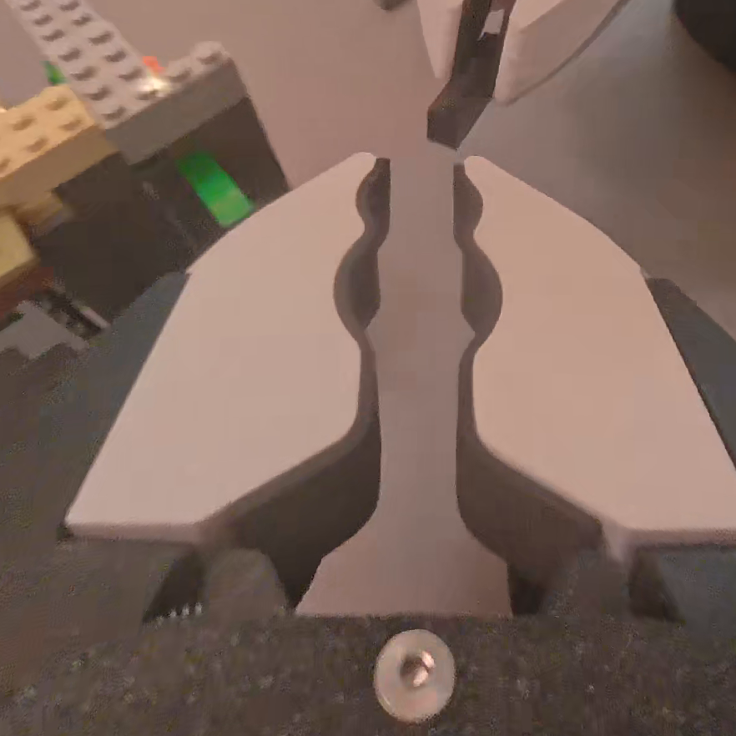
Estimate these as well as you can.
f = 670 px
* **distant one of the surface at 385,369, the surface at 214,335:** surface at 385,369
* **depth offset the surface at 127,81 relative to the surface at 45,587 (mm):** 77
* **the surface at 442,156 depth (from camera) (mm):** 234
* **the surface at 223,219 depth (from camera) (mm):** 152
